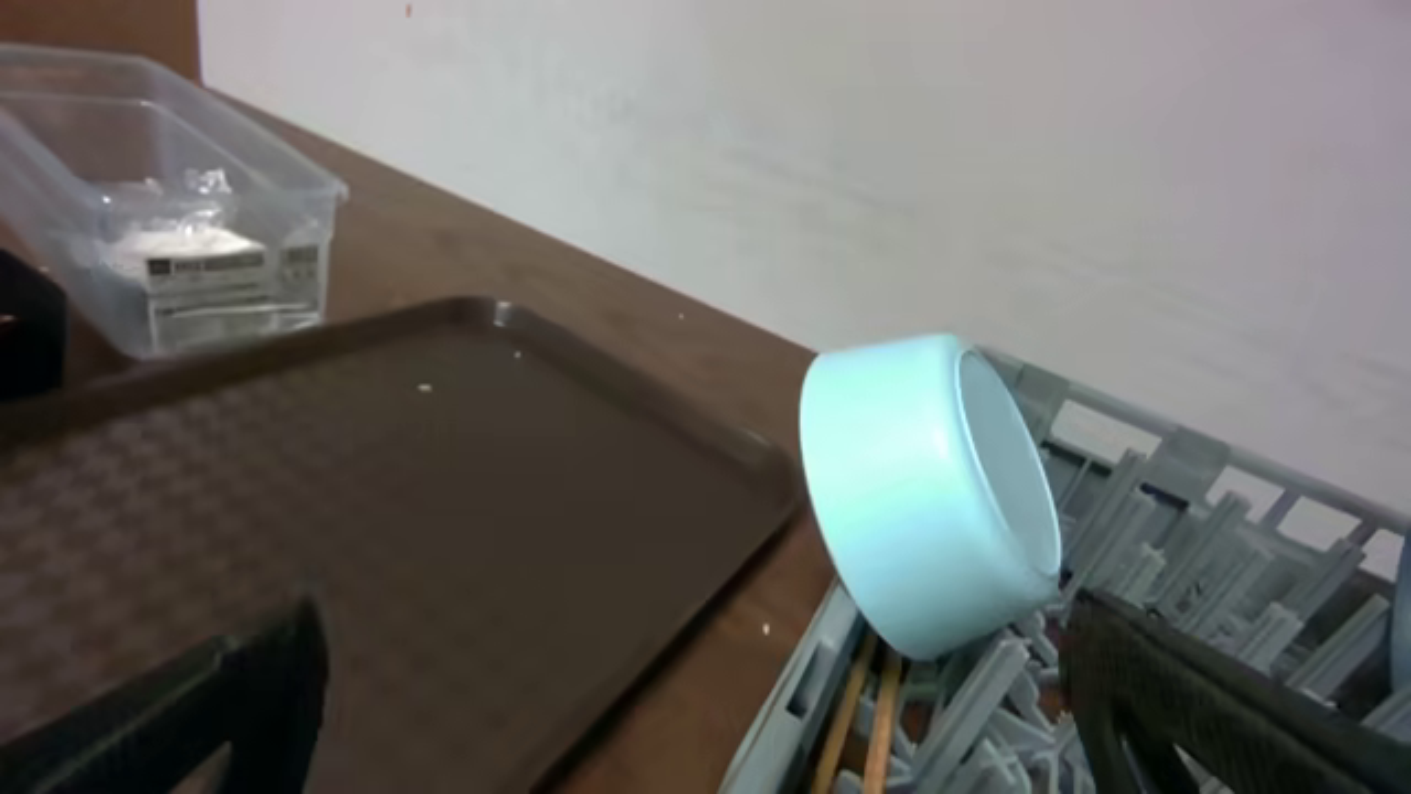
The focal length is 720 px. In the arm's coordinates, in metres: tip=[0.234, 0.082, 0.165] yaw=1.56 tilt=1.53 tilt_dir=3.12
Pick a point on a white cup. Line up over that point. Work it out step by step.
White cup: at (929, 484)
Where the gripper would land: below the image
Offset right in the image: about 0.076 m
Offset up in the image: about 0.108 m
Image right, in the arm's axes = (cos(yaw), sin(yaw)) = (cos(1.56), sin(1.56)) = (0.011, 1.000)
Image up, in the arm's axes = (-sin(yaw), cos(yaw)) = (-1.000, 0.011)
Move = offset right * image right + offset up * image up = 0.076 * (0.011, 1.000) + 0.108 * (-1.000, 0.011) = (-0.107, 0.077) m
Target = tip + move = (0.234, 0.082) + (-0.107, 0.077) = (0.127, 0.159) m
Length of the move = sqrt((-0.107)^2 + 0.077^2) = 0.132 m
Lined up before moving (within 0.02 m)? 0.132 >= 0.02, so no
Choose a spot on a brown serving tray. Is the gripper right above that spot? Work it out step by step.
Brown serving tray: at (419, 464)
Where the gripper would land: below the image
Offset right in the image: about -0.117 m
Offset up in the image: about 0.252 m
Image right, in the arm's axes = (cos(yaw), sin(yaw)) = (cos(1.56), sin(1.56)) = (0.011, 1.000)
Image up, in the arm's axes = (-sin(yaw), cos(yaw)) = (-1.000, 0.011)
Move = offset right * image right + offset up * image up = -0.117 * (0.011, 1.000) + 0.252 * (-1.000, 0.011) = (-0.253, -0.114) m
Target = tip + move = (0.234, 0.082) + (-0.253, -0.114) = (-0.019, -0.032) m
Length of the move = sqrt((-0.253)^2 + (-0.114)^2) = 0.277 m
Lined up (within 0.02 m)? 0.277 >= 0.02, so no
